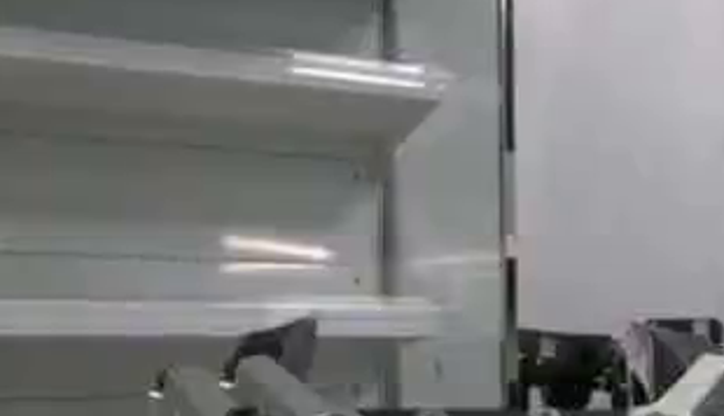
Question: Let me check the distance from point (388, 262) to point (561, 368). (in m) Round it.
Answer: 0.4 m

Question: depth of point (690, 290)
(in m) Round it.
Answer: 1.9 m

Question: i need the depth for point (561, 368)
(in m) Round it.
Answer: 1.2 m

Question: Checking: how far is point (498, 220) from my camera right now in m? Round it.
Answer: 1.0 m

Question: What's the range from the camera to point (694, 17) in m? Round it.
Answer: 2.0 m

Question: How far is point (627, 197) to point (162, 260) in m? Round it.
Answer: 1.1 m

Question: Estimate the true distance between point (498, 220) and point (690, 290). (in m) Round it.
Answer: 1.1 m

Question: Under 0.7 m from the camera, point (388, 262)?
Answer: nope

